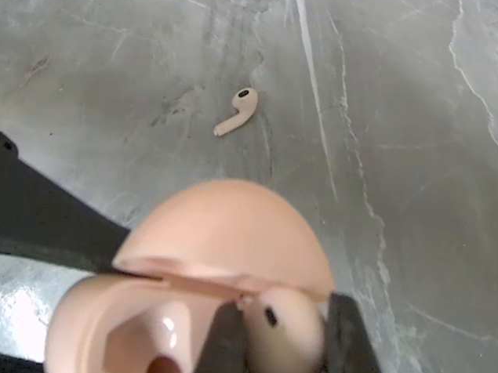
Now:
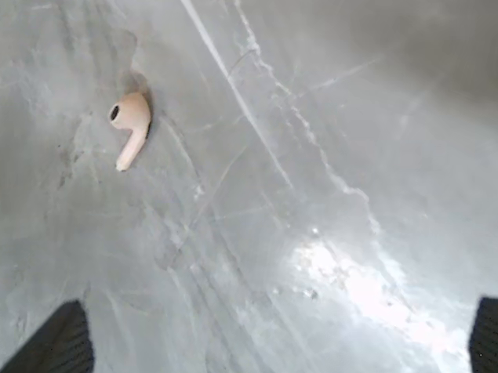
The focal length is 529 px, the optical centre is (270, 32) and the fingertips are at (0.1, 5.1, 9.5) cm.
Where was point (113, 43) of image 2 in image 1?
[243, 53]
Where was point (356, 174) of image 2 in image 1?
[381, 207]
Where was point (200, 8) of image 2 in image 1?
[317, 64]
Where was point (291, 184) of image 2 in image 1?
[336, 196]
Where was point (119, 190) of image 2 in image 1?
[203, 148]
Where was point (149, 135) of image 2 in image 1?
[247, 122]
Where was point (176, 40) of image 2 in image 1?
[291, 74]
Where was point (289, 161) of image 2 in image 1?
[340, 182]
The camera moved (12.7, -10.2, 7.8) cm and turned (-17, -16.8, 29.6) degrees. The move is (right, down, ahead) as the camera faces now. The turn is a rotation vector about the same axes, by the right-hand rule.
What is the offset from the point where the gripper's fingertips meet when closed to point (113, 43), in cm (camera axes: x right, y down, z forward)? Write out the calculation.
Match in image 1: (243, 53)
Lens distortion: small
Corrected for the turn = (243, 53) rotated by (17, 16.8, -29.6) degrees = (369, -133)
Parallax in x = 369 - 113 = 256 px
Pixels from centre = 369 - 270 = 99 px
Depth = (focal length * move right - pixels from centre * move ahead) / parallax = (529 * 12.7 - 99 * 7.8) / 256 = (6718.3 - 772.2) / 256 = 5946.1 / 256 = 23.2 cm
Right of the camera = (x - centre x) * depth / focal length = (113 - 270) * 23.2 / 529 = -6.9 cm
Down from the camera = (y - centre y) * depth / focal length = (43 - 32) * 23.2 / 529 = 0.5 cm
From the fingertips = (right, down, depth) - fingertips = (-6.9, 0.5, 23.2) - (0.1, 5.1, 9.5) = (-7.0, -4.6, 13.7) cm
Between the fingers? no
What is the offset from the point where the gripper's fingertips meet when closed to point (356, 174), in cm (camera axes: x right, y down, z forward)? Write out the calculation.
Match in image 1: (381, 207)
Lens distortion: small
Corrected for the turn = (381, 207) rotated by (17, 16.8, -29.6) degrees = (587, -64)
Parallax in y = -64 - 174 = -238 px
Pixels from centre = -64 - 32 = -96 px
Depth = (focal length * move down - pixels from centre * move ahead) / parallax = (529 * (-10.2) - (-96) * 7.8) / (-238) = (-5395.8 - (-748.8)) / (-238) = -4647 / (-238) = 19.5 cm
Right of the camera ~ 3.2 cm
Down from the camera ~ 4.9 cm
From the fingertips = (right, down, depth) - fingertips = (3.2, 4.9, 19.5) - (0.1, 5.1, 9.5) = (3.1, -0.2, 10.0) cm
Between the fingers? no
